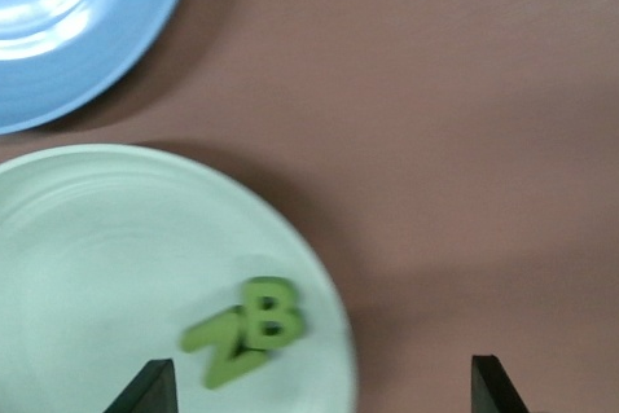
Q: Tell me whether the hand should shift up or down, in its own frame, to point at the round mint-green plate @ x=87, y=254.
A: Up
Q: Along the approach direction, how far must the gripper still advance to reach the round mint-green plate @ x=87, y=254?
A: 6.3 centimeters
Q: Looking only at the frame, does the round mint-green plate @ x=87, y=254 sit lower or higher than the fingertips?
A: Higher
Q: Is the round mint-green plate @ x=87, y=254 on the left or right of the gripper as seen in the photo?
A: Left
